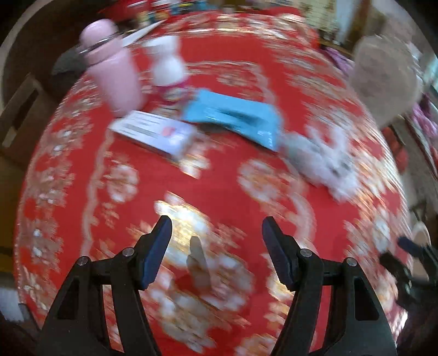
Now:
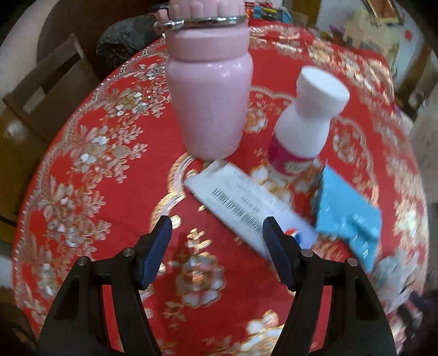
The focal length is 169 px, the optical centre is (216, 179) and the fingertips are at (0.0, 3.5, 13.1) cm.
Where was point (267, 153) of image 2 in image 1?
[161, 99]
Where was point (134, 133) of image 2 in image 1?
[86, 121]
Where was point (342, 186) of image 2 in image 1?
[217, 96]
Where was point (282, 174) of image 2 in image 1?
[170, 105]
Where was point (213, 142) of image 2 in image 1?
[122, 102]
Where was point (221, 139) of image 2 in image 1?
[127, 100]
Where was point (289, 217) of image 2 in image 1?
[168, 121]
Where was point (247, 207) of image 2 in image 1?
[143, 126]
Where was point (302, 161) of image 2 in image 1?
[170, 88]
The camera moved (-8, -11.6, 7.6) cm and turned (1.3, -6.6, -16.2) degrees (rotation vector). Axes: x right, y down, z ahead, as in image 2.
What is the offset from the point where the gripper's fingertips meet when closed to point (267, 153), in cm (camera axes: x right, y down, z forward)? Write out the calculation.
Match in image 1: (161, 99)
Lens distortion: too large to triangulate
Depth ≈ 17.8 cm
Right of the camera ≈ 5.6 cm
Down from the camera ≈ -2.8 cm
From the fingertips = (right, down, depth) - fingertips = (5.6, -2.8, 17.8) - (0.0, 3.5, 13.1) = (5.6, -6.3, 4.7) cm
Is that point where the fingertips would close? no
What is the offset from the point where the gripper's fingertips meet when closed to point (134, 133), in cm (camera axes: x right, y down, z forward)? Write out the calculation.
Match in image 1: (86, 121)
Lens distortion: too large to triangulate
Depth ≈ 21.2 cm
Right of the camera ≈ -11.6 cm
Down from the camera ≈ -6.4 cm
From the fingertips = (right, down, depth) - fingertips = (-11.6, -6.4, 21.2) - (0.0, 3.5, 13.1) = (-11.6, -9.9, 8.1) cm
Is that point where the fingertips would close? no
